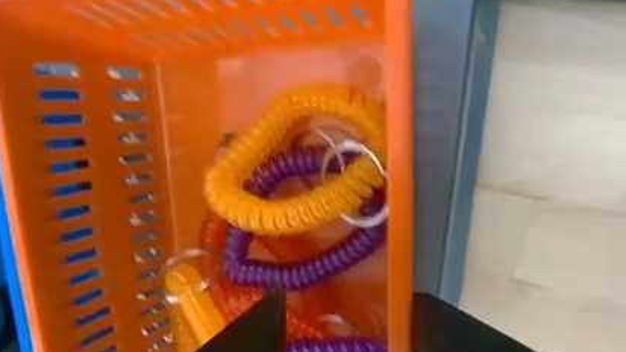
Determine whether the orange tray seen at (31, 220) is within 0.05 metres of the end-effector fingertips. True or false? False.
